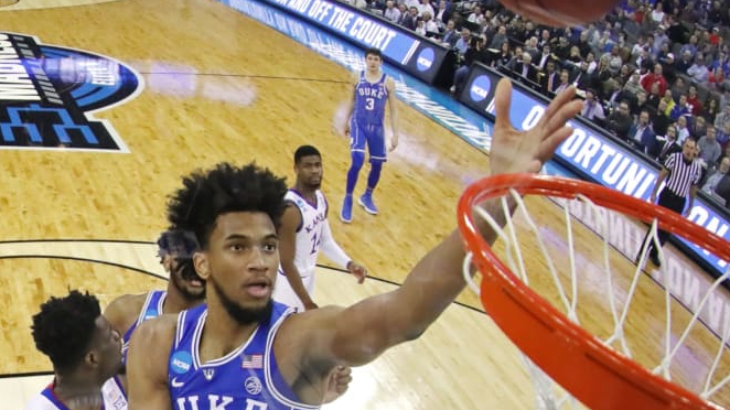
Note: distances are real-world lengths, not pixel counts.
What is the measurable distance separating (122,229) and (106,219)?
0.27 m

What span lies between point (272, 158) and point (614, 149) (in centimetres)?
388

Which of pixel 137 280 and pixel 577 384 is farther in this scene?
pixel 137 280

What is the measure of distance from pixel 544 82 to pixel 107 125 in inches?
224

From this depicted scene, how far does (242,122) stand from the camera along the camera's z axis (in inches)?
388

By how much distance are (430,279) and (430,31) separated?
41.9 ft

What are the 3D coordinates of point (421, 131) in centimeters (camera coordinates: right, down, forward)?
(72, -93, 1039)

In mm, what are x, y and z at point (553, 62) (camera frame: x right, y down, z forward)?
(2570, -1952, 11214)

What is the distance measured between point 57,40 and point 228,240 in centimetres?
1177

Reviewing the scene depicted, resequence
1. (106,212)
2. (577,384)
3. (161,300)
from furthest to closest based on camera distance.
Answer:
(106,212) → (161,300) → (577,384)

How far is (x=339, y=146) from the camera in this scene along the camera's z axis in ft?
31.1

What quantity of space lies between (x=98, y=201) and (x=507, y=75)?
253 inches

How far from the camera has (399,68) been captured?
13.4m

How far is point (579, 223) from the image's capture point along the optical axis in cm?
741

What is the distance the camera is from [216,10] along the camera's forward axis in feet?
53.7

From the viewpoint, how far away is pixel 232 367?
7.41 feet

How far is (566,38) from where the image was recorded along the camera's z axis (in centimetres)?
1184

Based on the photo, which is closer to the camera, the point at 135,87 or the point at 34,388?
the point at 34,388

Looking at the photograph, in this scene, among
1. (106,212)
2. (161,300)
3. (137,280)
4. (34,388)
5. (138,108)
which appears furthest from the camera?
(138,108)

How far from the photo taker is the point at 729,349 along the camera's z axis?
20.7ft

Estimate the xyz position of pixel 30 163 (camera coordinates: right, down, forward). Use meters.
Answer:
(-3.31, -0.41, 8.10)

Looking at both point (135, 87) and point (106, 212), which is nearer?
point (106, 212)

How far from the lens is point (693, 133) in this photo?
9.61m
